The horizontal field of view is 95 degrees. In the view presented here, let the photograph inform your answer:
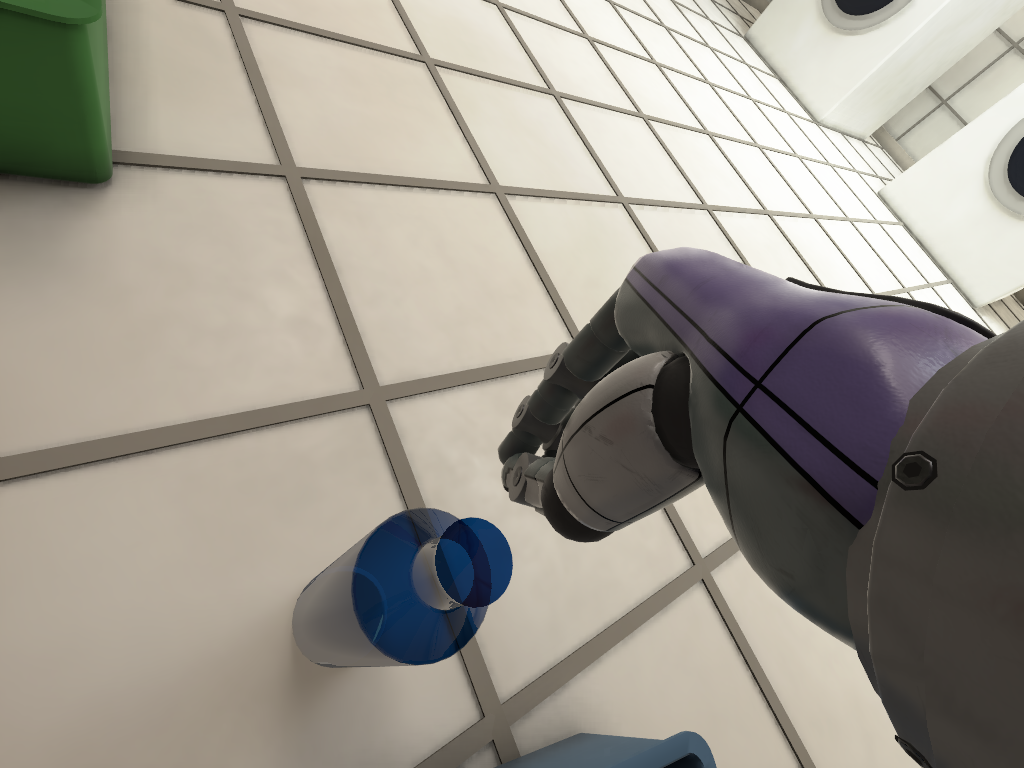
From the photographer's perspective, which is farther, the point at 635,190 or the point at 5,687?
the point at 635,190

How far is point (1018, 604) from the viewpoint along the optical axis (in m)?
0.034

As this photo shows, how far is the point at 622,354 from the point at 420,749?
0.356 metres

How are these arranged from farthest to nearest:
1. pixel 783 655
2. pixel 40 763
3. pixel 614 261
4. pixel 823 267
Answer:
pixel 823 267 > pixel 614 261 > pixel 783 655 > pixel 40 763

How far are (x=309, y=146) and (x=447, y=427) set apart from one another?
0.402 meters

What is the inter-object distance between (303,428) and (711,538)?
49.2 cm

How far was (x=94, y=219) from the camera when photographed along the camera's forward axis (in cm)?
42.1

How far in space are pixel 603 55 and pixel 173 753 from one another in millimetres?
1532

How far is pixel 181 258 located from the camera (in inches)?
17.37

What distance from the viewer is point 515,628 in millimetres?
422

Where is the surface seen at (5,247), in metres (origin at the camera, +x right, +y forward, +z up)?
(-0.406, 0.377, 0.109)

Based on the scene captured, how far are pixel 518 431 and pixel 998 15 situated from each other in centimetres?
316.6

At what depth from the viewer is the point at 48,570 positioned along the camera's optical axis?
301 millimetres

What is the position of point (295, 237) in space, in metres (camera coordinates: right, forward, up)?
(-0.236, 0.513, 0.160)

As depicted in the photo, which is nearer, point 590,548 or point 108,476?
point 108,476

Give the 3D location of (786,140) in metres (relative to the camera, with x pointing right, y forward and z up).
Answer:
(1.007, 1.727, 0.893)

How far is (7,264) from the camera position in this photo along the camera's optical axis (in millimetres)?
372

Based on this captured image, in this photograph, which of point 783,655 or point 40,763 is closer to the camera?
point 40,763

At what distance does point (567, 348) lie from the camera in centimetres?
16.0

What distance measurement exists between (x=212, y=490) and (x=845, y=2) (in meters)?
2.869

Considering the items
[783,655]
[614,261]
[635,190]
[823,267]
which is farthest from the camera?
[823,267]

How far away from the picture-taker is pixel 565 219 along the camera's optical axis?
0.783 meters

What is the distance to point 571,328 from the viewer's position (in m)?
0.650
